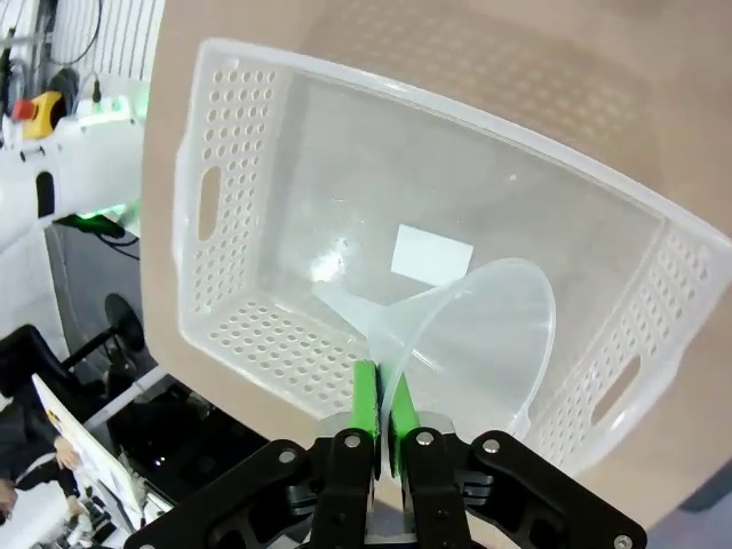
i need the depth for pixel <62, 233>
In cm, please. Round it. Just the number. 195
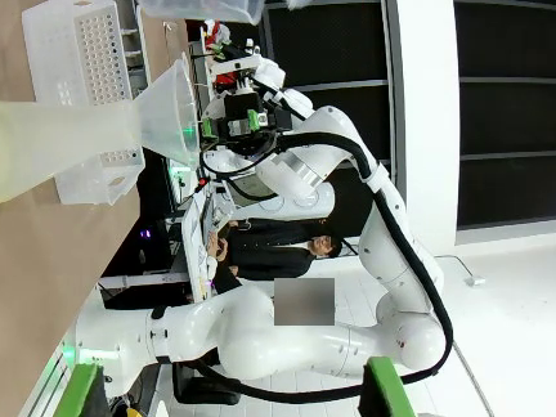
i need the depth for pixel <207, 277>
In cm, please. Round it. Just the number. 225
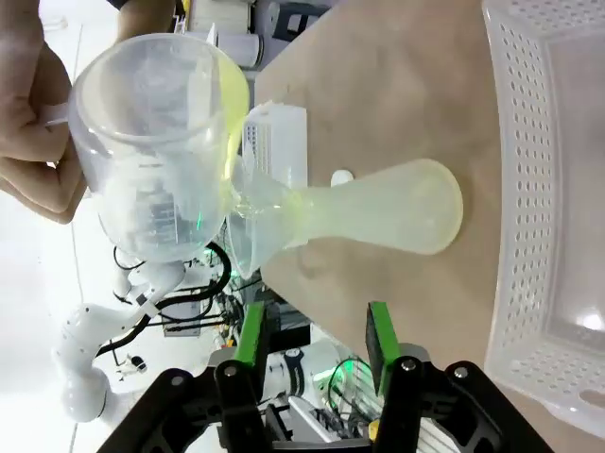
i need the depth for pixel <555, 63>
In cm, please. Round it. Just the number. 20
